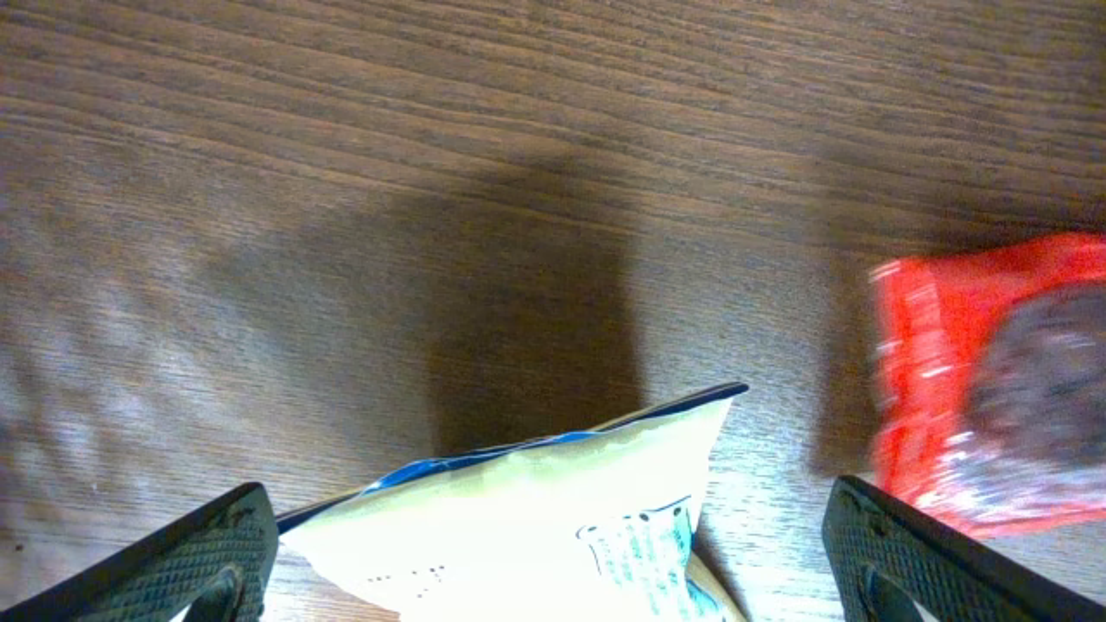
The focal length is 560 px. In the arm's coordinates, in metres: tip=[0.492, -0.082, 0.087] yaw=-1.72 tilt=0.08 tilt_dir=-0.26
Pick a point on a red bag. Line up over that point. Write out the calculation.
Red bag: at (992, 317)
Going straight down, the gripper lands at: (550, 308)
Error right in the picture ≈ 0.140 m
Error up in the picture ≈ 0.002 m
Picture right, in the arm's axes = (cos(yaw), sin(yaw)) = (cos(-1.72), sin(-1.72)) = (-0.149, -0.989)
Picture up, in the arm's axes = (-sin(yaw), cos(yaw)) = (0.989, -0.149)
Move = error right × picture right + error up × picture up = 0.140 × (-0.149, -0.989) + 0.002 × (0.989, -0.149) = (-0.019, -0.139) m
New position = tip + move = (0.492, -0.082) + (-0.019, -0.139) = (0.473, -0.221) m
Length of the move = √((-0.019)² + (-0.139)²) = 0.140 m
Lined up before the move (within 0.02 m)? 0.140 ≥ 0.02, so no
